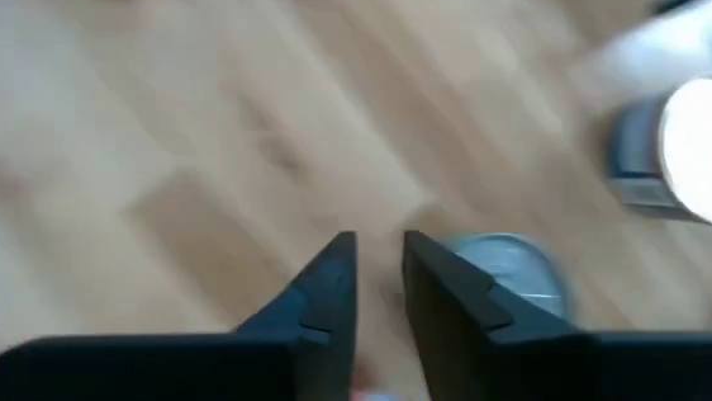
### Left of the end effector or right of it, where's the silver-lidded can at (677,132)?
right

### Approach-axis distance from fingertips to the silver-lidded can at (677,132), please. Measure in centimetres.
12.3

